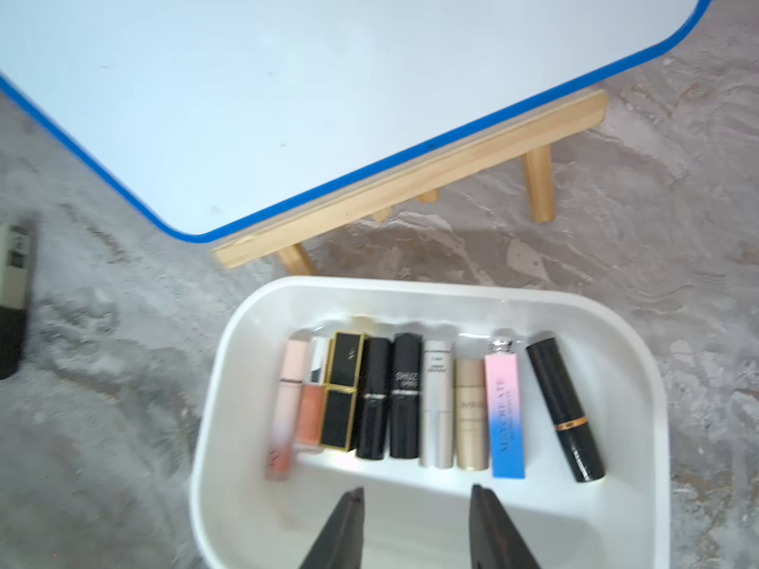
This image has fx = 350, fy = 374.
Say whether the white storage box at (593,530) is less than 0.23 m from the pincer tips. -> Yes
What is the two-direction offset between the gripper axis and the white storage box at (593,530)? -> Right: 0.095 m and down: 0.111 m
